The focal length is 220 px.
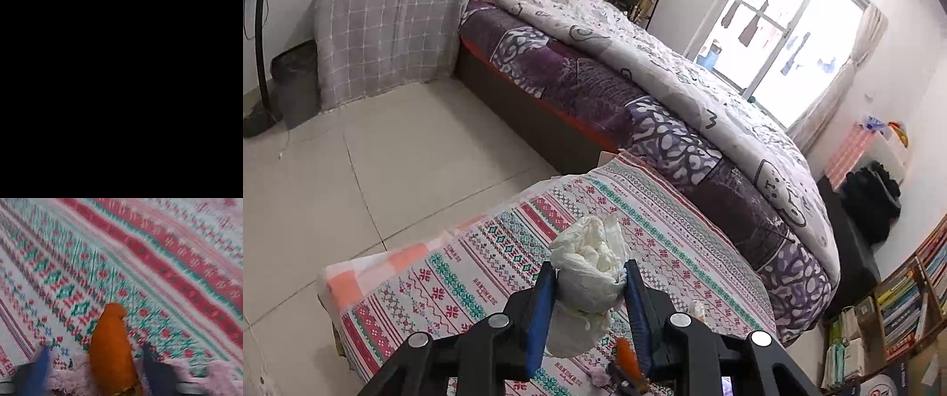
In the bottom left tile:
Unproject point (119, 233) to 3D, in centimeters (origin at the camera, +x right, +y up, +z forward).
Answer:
(-0.1, 5.6, 18.9)

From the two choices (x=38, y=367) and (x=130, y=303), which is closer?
(x=38, y=367)

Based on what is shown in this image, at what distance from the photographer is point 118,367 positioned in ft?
0.379

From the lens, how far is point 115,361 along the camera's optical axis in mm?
117

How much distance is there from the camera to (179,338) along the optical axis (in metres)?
0.146

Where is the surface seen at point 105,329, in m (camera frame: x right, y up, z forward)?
(-0.009, -0.019, 0.128)

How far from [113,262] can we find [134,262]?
0.055 feet

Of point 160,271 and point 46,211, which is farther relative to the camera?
point 46,211

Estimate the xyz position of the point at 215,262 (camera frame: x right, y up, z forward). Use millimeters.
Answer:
(81, 29, 175)

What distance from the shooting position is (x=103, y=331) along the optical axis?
12.7cm

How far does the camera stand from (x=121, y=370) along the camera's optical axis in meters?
0.115

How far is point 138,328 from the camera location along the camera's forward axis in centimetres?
15.0

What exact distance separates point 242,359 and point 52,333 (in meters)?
0.139

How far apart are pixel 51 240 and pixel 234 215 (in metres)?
0.188

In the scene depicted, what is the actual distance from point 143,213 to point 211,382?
15.9 cm

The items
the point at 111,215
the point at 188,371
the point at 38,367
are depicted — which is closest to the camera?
the point at 38,367

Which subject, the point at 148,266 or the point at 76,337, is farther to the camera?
the point at 148,266

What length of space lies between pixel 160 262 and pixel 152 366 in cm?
9.8

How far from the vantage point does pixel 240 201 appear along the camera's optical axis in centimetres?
20.8

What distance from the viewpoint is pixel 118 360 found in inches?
4.64

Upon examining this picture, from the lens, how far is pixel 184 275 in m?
0.170

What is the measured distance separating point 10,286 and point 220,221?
206 millimetres

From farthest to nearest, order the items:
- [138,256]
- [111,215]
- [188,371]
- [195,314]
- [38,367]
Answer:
[111,215] → [138,256] → [195,314] → [188,371] → [38,367]
